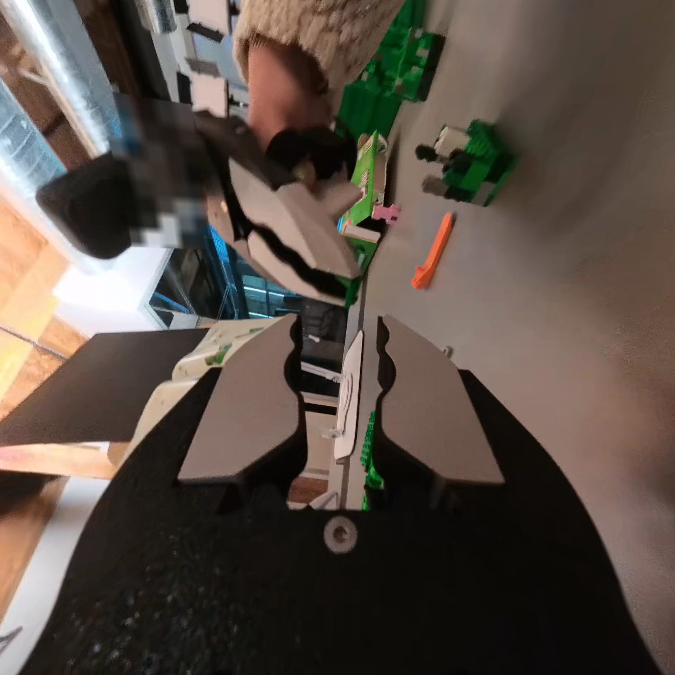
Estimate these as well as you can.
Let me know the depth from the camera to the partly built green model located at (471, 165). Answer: The partly built green model located at (471, 165) is at a depth of 0.182 meters.
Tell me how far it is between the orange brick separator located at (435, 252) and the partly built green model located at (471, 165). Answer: Between the orange brick separator located at (435, 252) and the partly built green model located at (471, 165), the distance is 0.087 meters.
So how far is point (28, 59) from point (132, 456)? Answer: Between point (28, 59) and point (132, 456), the distance is 3.651 meters.
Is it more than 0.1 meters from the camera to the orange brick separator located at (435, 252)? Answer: Yes.
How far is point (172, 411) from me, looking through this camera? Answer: The distance from the camera to point (172, 411) is 0.078 meters.
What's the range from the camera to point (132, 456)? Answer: The range from the camera to point (132, 456) is 0.066 meters.
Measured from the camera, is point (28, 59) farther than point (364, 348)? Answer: Yes.
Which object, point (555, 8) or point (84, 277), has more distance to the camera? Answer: Of point (555, 8) and point (84, 277), the one farther from the camera is point (84, 277).
